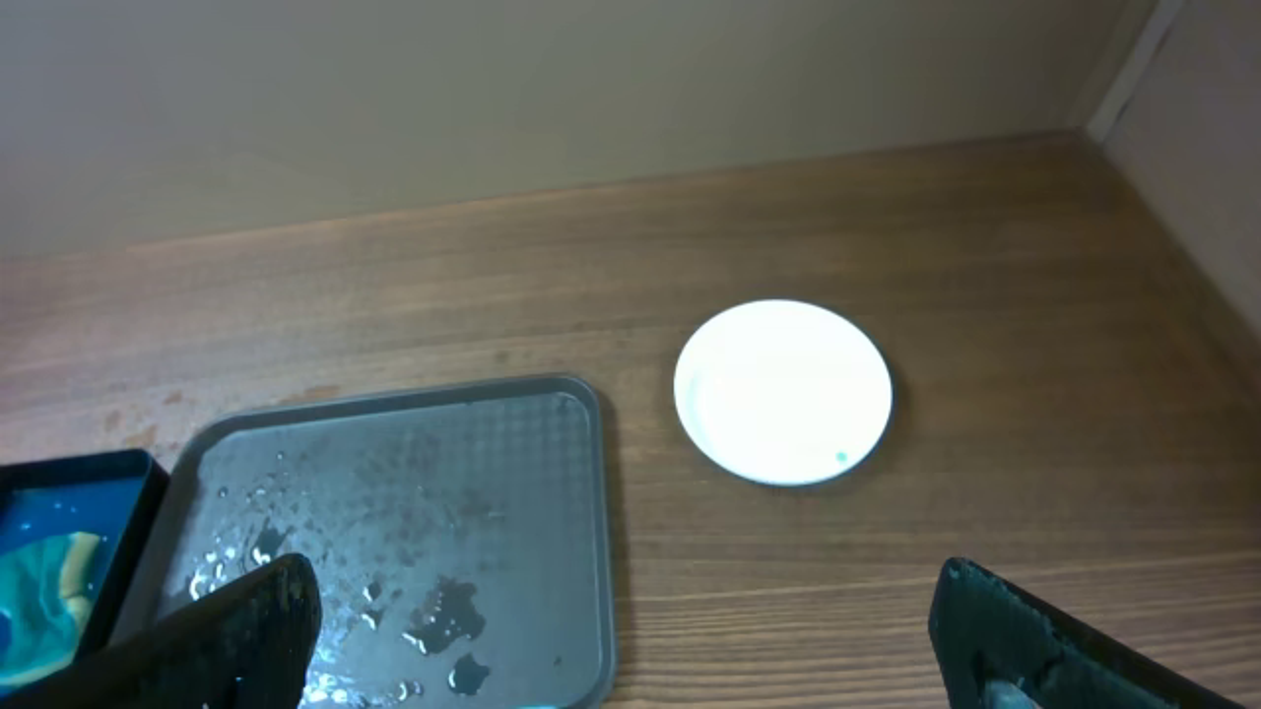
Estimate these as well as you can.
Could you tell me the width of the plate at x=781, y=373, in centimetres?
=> 18.8 centimetres.
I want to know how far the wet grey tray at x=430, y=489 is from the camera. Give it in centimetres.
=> 56.7 centimetres.
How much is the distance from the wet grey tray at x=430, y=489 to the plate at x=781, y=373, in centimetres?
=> 33.6 centimetres.
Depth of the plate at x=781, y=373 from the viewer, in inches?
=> 23.5 inches.
